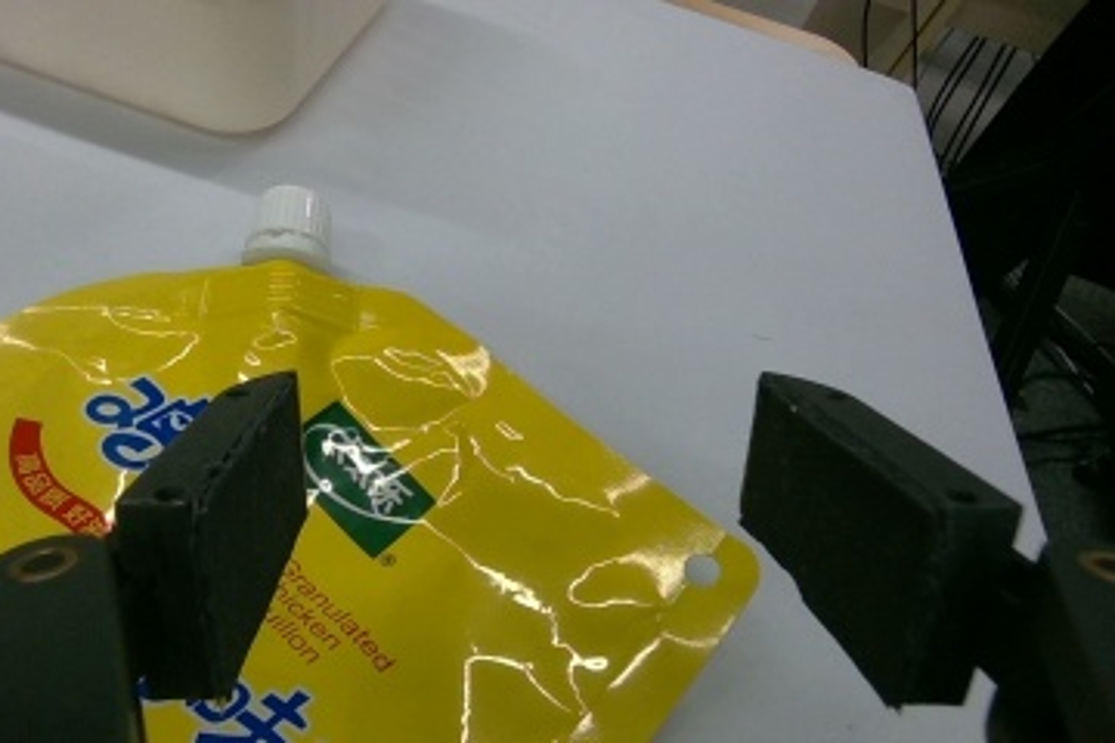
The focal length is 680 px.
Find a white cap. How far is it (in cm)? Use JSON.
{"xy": [292, 230], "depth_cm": 16.2}
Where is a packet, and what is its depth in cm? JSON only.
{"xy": [494, 611], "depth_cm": 13.2}
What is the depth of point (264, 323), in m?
0.155
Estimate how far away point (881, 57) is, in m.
1.228
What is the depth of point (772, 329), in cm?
20.4
